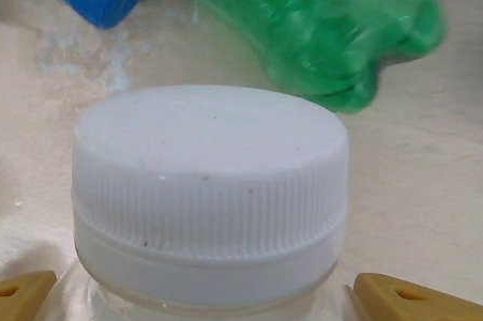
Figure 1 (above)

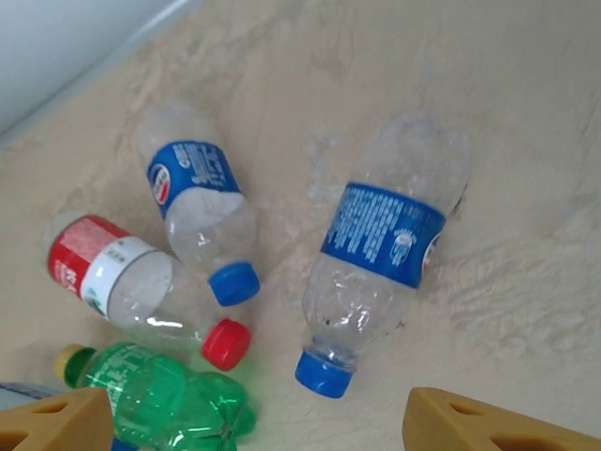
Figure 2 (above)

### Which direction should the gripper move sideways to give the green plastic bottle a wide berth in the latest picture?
Right.

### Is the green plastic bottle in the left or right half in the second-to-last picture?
Right.

